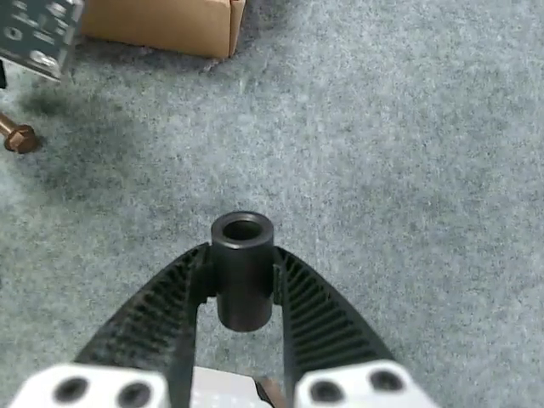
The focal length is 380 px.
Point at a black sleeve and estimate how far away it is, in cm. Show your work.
Pixel: (242, 293)
Edges: (242, 211), (245, 331)
Size in pixels = sqrt((245 - 242)^2 + (331 - 211)^2) = 120 px
Actual size ≈ 4.2 cm
Distance = focal length * actual size / size in pixels = 380 * 4.2 / 120 = 13.3 cm
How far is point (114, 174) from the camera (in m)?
0.266
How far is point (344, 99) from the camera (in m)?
0.290
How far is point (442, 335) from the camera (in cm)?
27.2
